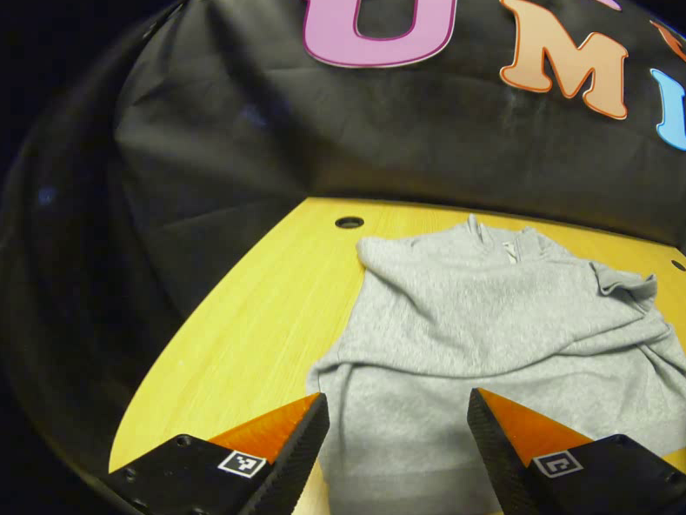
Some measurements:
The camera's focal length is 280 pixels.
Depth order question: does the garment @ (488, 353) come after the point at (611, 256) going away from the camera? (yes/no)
no
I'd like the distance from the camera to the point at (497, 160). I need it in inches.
18.3 inches
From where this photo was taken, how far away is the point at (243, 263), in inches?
16.0 inches
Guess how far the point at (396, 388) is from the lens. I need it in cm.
19.3 centimetres
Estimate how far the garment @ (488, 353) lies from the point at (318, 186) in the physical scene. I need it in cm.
50.8 centimetres
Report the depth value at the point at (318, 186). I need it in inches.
23.3 inches
